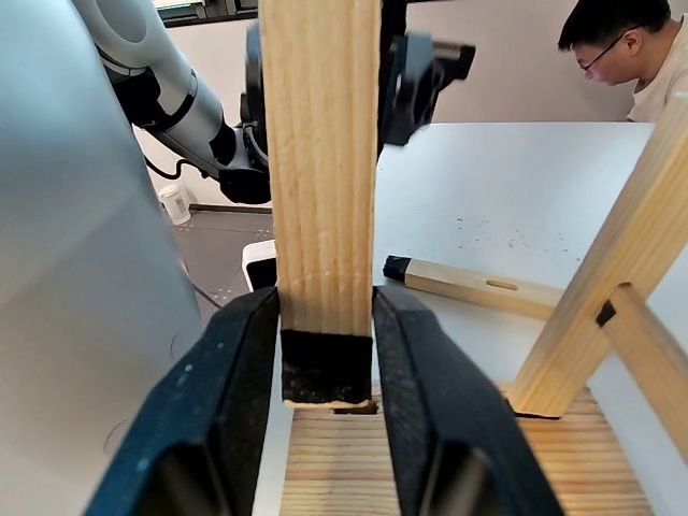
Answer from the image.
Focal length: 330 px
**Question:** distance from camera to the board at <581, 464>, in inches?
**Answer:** 8.4 inches

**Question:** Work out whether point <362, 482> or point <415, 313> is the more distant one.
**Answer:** Point <362, 482>

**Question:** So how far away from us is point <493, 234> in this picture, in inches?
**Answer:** 17.0 inches

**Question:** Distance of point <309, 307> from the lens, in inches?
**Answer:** 3.9 inches

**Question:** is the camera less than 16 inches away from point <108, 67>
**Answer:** Yes

